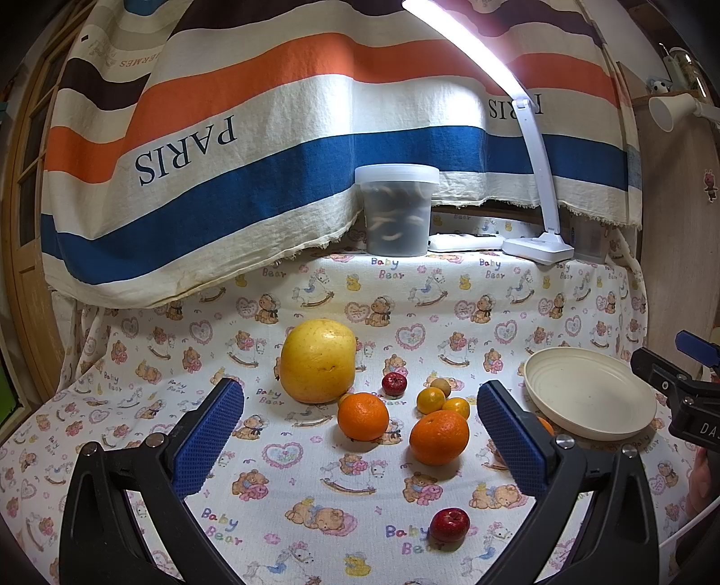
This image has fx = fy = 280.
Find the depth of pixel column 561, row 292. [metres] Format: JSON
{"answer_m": 0.321}
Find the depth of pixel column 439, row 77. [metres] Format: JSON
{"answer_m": 0.267}
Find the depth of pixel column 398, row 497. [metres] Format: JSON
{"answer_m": 0.165}
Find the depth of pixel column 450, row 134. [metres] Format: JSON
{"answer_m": 0.298}
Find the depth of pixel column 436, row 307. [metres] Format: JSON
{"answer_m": 0.320}
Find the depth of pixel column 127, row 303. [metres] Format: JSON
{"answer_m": 0.227}
